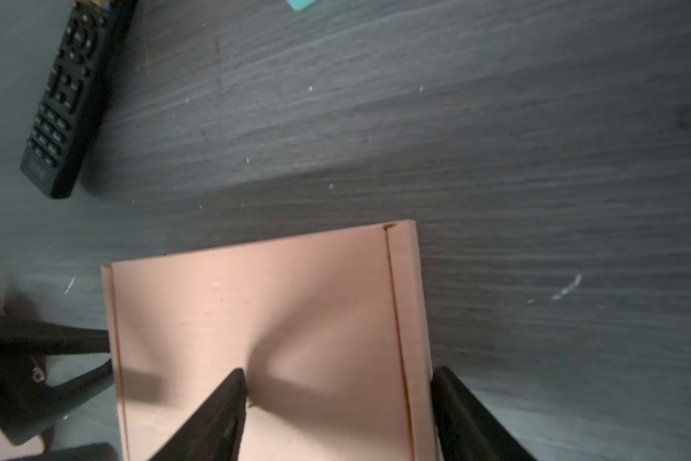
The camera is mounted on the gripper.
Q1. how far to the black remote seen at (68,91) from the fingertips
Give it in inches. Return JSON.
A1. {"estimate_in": 9.8}

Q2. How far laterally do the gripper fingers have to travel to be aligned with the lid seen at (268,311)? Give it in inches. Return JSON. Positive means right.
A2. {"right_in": -1.0}

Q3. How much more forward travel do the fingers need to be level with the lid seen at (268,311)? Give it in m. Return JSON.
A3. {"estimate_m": 0.009}

